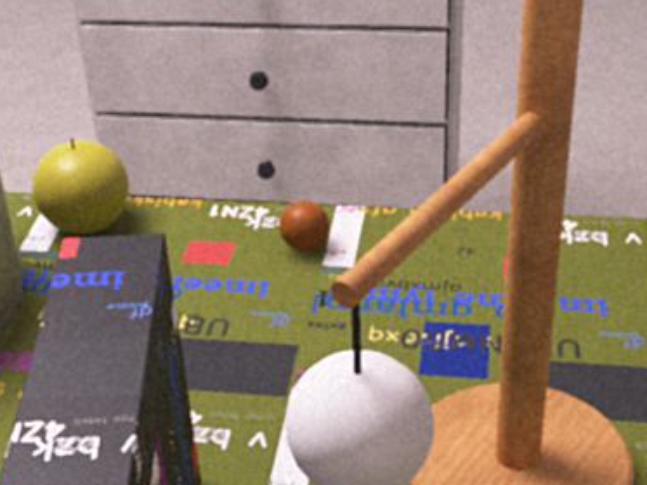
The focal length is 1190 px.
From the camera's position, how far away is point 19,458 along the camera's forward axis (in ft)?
1.631

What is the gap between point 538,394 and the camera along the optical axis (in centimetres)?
68.7

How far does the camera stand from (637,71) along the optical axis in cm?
276.1

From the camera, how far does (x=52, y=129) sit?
266.8cm

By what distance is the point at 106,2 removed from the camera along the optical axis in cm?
166.9

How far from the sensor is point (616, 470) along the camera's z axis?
0.718 m

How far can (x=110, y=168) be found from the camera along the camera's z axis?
944 mm

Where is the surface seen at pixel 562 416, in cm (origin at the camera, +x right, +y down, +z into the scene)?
(15.2, 11.1, 75.7)

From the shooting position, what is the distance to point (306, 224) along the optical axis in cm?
91.6

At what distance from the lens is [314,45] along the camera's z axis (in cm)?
165.8
